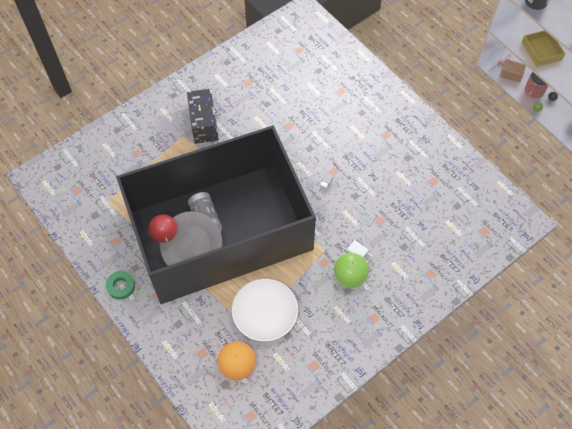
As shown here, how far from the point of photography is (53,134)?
3062mm

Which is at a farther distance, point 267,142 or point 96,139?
point 96,139

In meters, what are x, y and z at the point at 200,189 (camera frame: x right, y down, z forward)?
(-0.212, -0.061, 1.888)

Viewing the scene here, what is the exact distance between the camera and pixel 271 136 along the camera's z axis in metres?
1.803

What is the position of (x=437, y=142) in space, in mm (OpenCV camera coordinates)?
(388, -184, 1957)

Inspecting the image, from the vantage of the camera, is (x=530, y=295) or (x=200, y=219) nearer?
(x=200, y=219)

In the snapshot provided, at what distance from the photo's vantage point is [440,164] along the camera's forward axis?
1926 mm

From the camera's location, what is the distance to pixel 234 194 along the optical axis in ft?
6.175

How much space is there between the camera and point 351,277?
171.4cm

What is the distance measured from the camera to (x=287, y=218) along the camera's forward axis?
1.851 meters

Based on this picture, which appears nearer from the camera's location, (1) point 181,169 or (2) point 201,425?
(2) point 201,425

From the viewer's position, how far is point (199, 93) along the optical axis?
6.377 feet

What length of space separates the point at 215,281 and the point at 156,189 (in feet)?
0.867

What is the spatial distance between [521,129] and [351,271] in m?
1.647

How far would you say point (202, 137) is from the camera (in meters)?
1.936

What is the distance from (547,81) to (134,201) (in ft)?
5.913

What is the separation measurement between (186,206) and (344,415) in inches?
41.79
